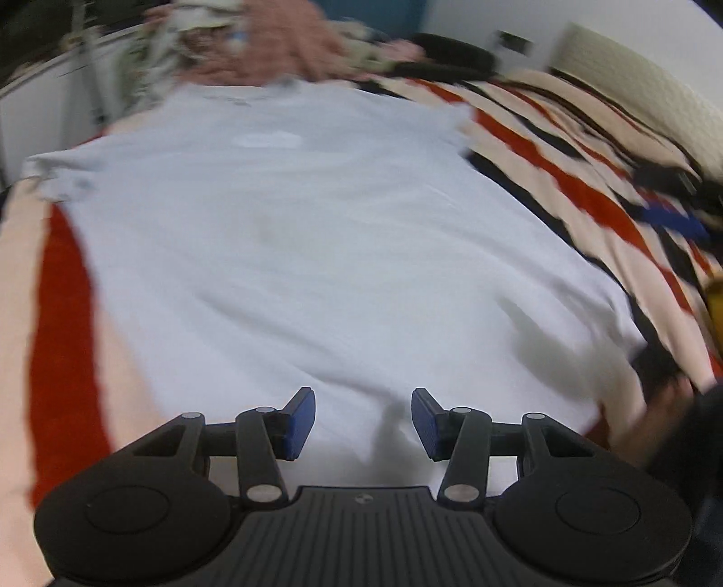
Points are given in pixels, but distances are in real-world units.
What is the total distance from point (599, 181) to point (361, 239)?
1.958ft

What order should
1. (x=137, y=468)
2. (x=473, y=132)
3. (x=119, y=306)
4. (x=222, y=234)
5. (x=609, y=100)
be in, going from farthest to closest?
1. (x=609, y=100)
2. (x=473, y=132)
3. (x=222, y=234)
4. (x=119, y=306)
5. (x=137, y=468)

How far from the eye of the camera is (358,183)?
410 millimetres

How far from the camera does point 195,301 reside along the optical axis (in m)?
0.270

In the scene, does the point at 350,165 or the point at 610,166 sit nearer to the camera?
the point at 350,165

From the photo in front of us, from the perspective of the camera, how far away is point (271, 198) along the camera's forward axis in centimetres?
35.6

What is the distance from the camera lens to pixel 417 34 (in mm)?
1545

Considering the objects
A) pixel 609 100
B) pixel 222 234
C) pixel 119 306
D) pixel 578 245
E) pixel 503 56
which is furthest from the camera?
pixel 503 56

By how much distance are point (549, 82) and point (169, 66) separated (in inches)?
52.58

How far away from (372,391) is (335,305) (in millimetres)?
83

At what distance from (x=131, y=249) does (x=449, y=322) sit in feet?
1.090

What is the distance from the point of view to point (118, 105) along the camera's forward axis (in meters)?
0.949

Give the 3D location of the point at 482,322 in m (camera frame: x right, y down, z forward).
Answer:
(0.107, 0.005, 0.297)

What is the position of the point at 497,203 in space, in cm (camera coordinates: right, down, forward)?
(19.6, -16.8, 45.9)

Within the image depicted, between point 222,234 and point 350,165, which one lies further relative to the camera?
point 350,165

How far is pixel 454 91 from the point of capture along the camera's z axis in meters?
0.785

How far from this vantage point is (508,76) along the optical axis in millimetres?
971

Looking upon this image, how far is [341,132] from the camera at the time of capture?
51.3 centimetres

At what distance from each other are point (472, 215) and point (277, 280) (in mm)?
285

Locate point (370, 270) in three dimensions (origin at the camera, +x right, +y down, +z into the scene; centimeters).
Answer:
(0.4, -4.3, 31.6)

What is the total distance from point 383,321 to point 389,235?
112 millimetres

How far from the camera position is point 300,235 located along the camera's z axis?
0.328m

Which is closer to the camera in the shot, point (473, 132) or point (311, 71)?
point (473, 132)
